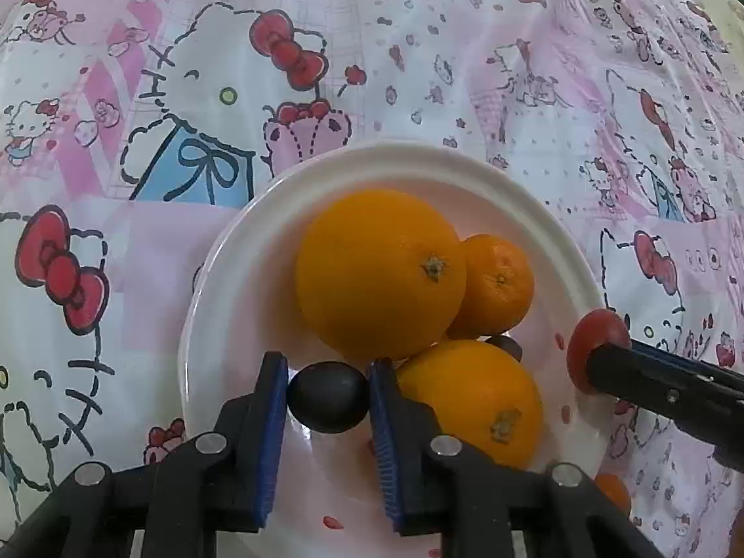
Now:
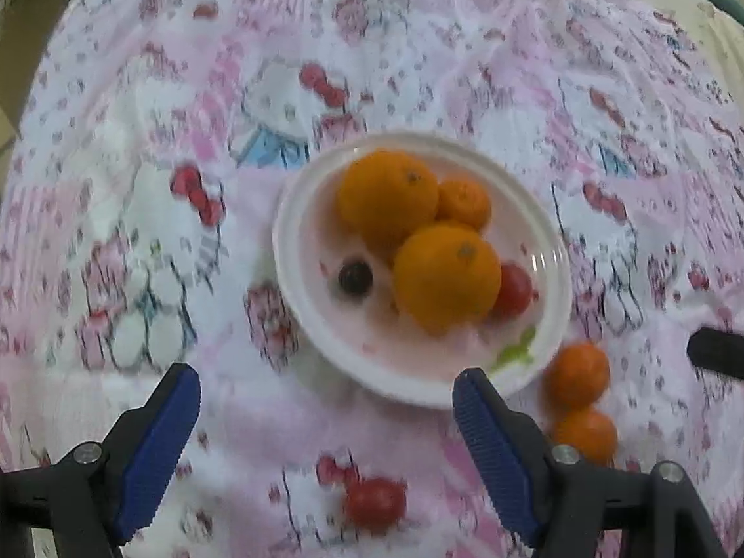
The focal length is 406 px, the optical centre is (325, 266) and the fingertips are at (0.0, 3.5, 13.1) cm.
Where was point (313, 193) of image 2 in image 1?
[254, 262]
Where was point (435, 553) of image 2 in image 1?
out of view
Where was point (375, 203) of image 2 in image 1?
[360, 311]
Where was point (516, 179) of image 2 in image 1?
[560, 227]
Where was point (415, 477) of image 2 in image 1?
out of view
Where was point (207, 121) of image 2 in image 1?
[90, 115]
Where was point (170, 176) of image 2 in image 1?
[17, 234]
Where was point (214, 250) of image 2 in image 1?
[90, 373]
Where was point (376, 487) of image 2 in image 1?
out of view
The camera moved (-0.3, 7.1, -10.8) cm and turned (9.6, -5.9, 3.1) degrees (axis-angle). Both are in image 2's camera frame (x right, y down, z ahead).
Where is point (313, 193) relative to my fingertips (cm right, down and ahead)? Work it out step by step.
In image 1: (254, 262)
Lens distortion: small
With the camera's turn undone = (254, 262) rotated by (-9.6, 5.9, -3.1) degrees = (298, 333)
Disparity in y = 333 - 193 = 140 px
Pixels from centre = 333 - 266 = 67 px
Depth = (focal length * move down - pixels from centre * move ahead) / disparity = (406 * 7.1 - 67 * (-10.8)) / 140 = (2882.6 - (-723.6)) / 140 = 3606.2 / 140 = 25.8 cm
Right of the camera = (x - centre x) * depth / focal length = (313 - 325) * 25.8 / 406 = -0.8 cm
Down from the camera = (y - centre y) * depth / focal length = (193 - 266) * 25.8 / 406 = -4.6 cm
Offset = (right, down, depth) - fingertips = (-0.8, -4.6, 25.8) - (0.0, 3.5, 13.1) = (-0.8, -8.1, 12.7) cm
Between the fingers? no
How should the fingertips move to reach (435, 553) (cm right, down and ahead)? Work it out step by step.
In image 1: out of view, so can't triangulate
Estimated depth: about 16.9 cm
Right of the camera: about 5.8 cm
Down from the camera: about 15.2 cm
Offset = (right, down, depth) - fingertips = (5.8, 15.2, 16.9) - (0.0, 3.5, 13.1) = (5.8, 11.7, 3.8) cm
Between the fingers? no
